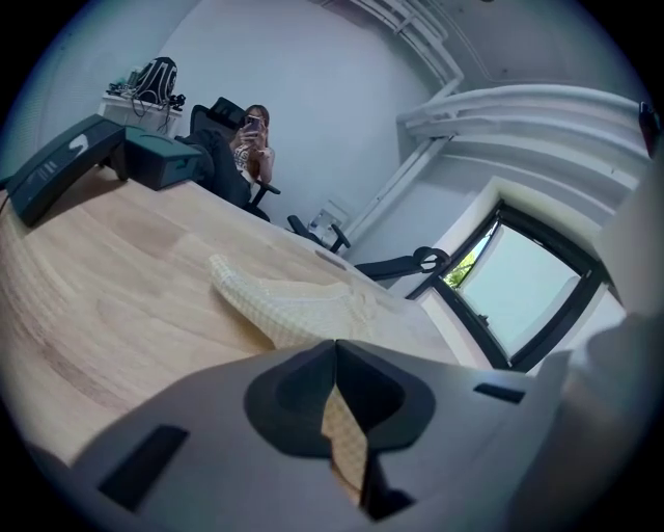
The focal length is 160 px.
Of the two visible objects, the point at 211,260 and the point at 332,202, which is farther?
the point at 332,202

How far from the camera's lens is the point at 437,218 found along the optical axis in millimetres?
1055

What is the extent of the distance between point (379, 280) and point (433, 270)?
1.161 ft

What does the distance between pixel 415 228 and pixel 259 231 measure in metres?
1.253

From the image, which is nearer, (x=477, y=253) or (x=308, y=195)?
(x=477, y=253)

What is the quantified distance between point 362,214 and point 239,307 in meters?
1.602

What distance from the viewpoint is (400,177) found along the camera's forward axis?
4.333 ft

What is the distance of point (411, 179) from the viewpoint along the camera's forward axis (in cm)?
128.4

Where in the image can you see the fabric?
(348,437)

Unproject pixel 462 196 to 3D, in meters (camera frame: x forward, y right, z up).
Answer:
(0.926, 0.981, 0.507)

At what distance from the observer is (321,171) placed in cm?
150.6

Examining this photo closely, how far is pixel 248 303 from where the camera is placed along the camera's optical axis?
6.28 inches

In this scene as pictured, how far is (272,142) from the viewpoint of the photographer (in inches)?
48.91

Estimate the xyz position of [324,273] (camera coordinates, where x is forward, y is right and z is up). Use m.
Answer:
(0.372, -0.019, -0.023)

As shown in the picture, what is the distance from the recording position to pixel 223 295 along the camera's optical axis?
0.523 feet

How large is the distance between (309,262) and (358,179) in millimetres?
1610

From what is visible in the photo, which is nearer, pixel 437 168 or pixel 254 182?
pixel 254 182

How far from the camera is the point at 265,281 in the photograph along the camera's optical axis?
223 mm
